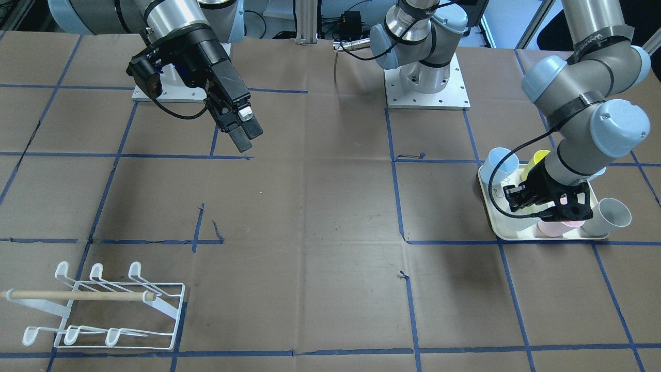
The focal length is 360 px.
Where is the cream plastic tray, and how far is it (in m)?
(580, 235), 0.893 m
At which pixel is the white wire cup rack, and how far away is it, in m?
(135, 313), 0.762 m
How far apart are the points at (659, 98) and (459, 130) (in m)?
0.696
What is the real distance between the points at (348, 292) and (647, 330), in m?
0.660
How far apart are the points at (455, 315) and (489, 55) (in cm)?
88.6
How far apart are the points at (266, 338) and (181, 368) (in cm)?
17.2
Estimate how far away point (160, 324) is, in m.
0.748
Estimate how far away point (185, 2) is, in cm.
48.8
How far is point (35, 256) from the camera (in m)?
0.808
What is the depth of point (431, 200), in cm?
92.7
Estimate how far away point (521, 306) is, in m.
0.802
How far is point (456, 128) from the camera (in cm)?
104.7
